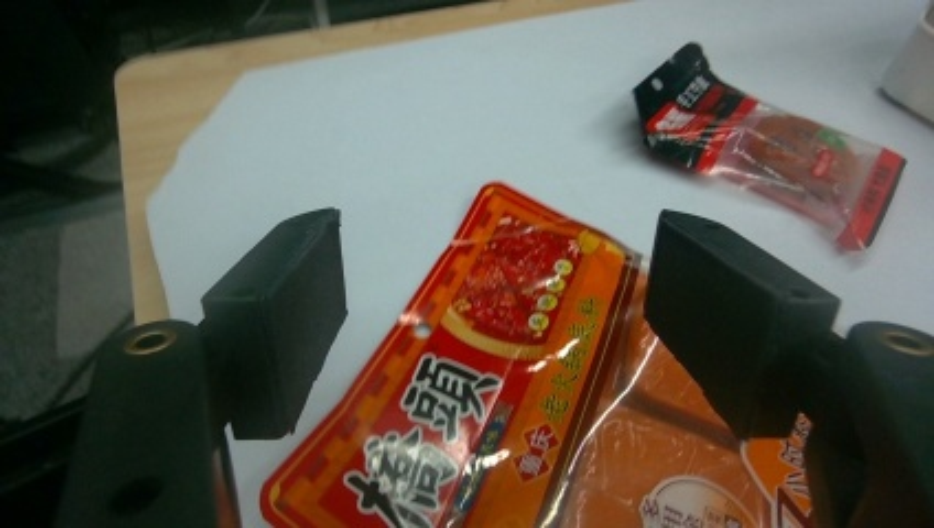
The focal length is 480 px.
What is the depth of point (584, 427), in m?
0.170
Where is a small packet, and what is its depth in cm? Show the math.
Pixel: (772, 141)
Edges: (644, 82), (884, 212)
Size in pixels = sqrt((884 - 644)**2 + (212 - 82)**2) = 273 px
True size ~ 15.2 cm
Distance from the camera = focal length * true size / size in pixels = 480 * 15.2 / 273 = 26.7 cm
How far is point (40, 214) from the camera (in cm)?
106.9
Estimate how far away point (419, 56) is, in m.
0.348
